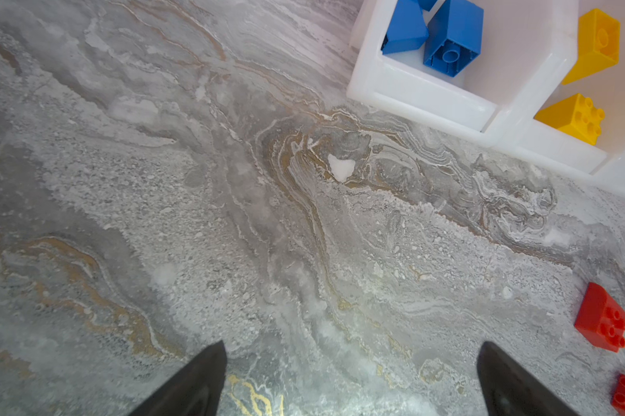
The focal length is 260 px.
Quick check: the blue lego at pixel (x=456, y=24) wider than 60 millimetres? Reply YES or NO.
NO.

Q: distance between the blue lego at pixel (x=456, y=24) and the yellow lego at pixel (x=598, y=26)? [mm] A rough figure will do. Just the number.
109

